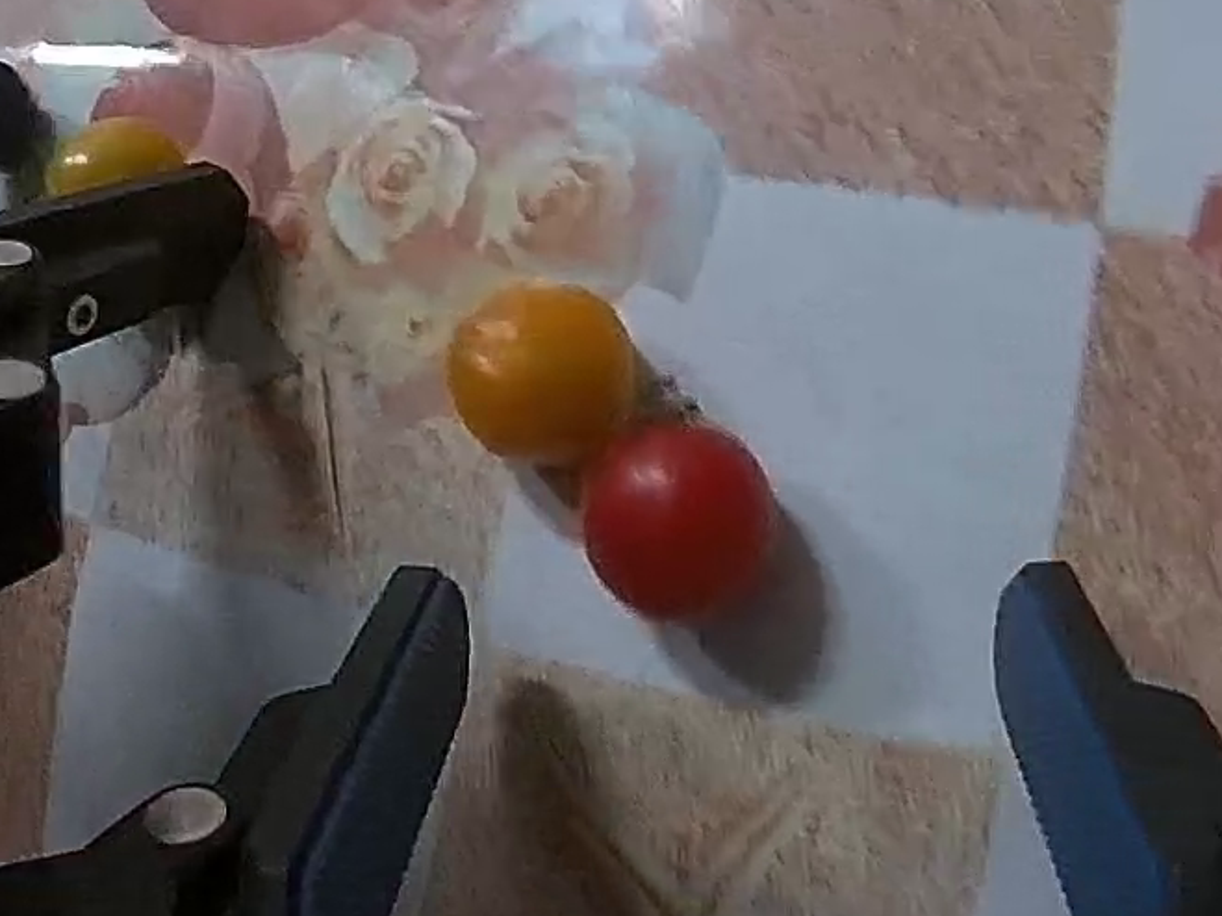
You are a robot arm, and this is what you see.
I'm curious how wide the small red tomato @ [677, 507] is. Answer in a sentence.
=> The small red tomato @ [677, 507] has a width of 20mm.
